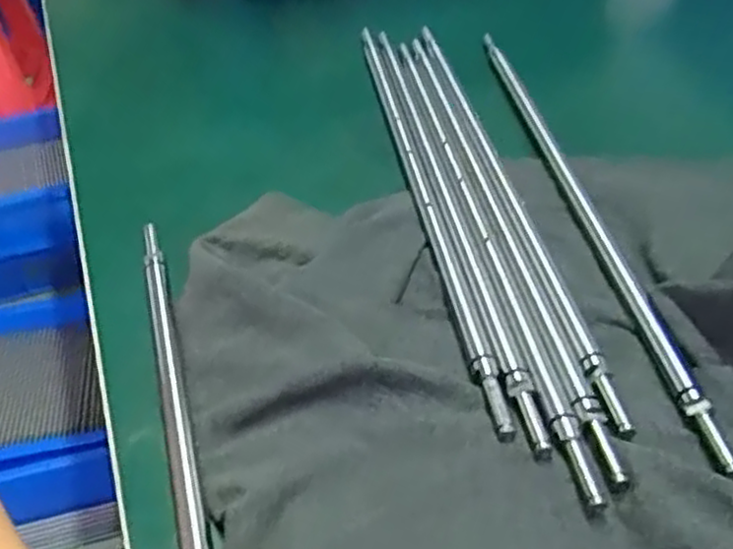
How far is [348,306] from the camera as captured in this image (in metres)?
0.240

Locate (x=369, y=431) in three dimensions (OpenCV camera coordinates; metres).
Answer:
(0.001, 0.045, 0.217)

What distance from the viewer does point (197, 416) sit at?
222 millimetres

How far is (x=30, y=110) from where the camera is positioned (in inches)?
52.86

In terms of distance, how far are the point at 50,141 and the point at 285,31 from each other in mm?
976

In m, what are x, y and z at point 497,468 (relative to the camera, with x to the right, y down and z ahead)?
(0.035, 0.053, 0.206)

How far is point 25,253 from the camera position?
1245mm

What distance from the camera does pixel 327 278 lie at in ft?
0.843

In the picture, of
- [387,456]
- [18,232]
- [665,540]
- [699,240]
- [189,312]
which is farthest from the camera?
[18,232]

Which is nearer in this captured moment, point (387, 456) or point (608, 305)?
point (387, 456)

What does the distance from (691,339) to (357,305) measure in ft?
0.335

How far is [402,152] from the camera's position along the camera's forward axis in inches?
12.68

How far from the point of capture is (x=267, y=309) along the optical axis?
234 millimetres

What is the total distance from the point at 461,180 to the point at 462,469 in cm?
13.1

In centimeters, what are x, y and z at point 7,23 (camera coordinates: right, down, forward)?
(-65.6, -46.0, 138.8)

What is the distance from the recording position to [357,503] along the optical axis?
0.201 meters

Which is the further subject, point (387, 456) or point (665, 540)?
point (387, 456)

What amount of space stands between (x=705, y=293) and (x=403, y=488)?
106 millimetres

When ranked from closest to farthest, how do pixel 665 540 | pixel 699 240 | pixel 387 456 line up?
1. pixel 665 540
2. pixel 387 456
3. pixel 699 240

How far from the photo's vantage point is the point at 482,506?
19.8 cm

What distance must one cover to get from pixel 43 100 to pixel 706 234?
132.1 centimetres

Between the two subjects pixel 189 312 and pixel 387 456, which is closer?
pixel 387 456

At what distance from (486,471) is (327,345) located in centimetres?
5.8
